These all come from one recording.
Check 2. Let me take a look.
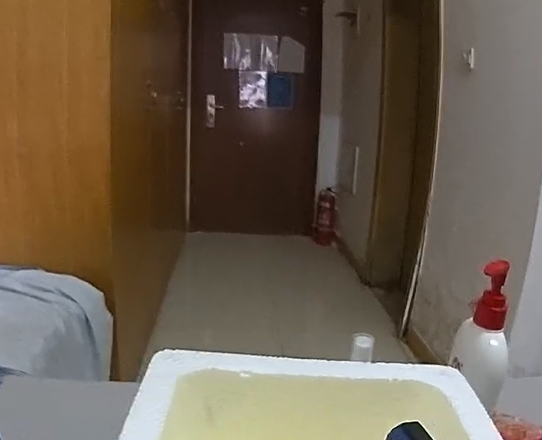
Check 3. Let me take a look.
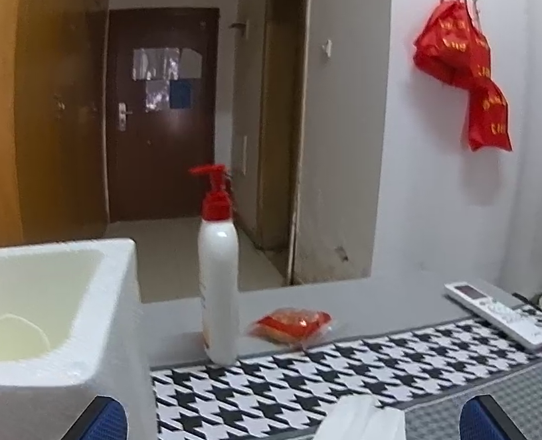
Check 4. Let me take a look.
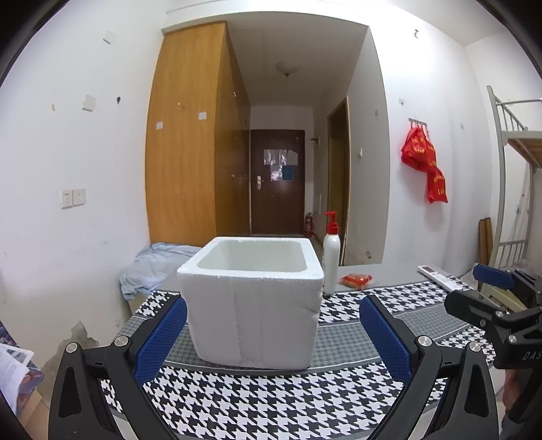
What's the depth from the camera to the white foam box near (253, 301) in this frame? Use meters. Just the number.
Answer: 0.24
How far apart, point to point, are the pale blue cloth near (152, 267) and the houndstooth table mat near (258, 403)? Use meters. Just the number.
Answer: 1.23
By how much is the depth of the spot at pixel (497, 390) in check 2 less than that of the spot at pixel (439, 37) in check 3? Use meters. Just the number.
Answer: 0.92
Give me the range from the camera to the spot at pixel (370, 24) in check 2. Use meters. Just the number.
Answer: 2.95
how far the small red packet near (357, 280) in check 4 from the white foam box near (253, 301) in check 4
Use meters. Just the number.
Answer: 0.37
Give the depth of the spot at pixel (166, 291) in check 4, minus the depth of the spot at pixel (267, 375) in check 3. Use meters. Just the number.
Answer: 0.10
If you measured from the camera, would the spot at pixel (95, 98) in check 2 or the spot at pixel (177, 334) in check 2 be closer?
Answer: spot at pixel (95, 98) in check 2
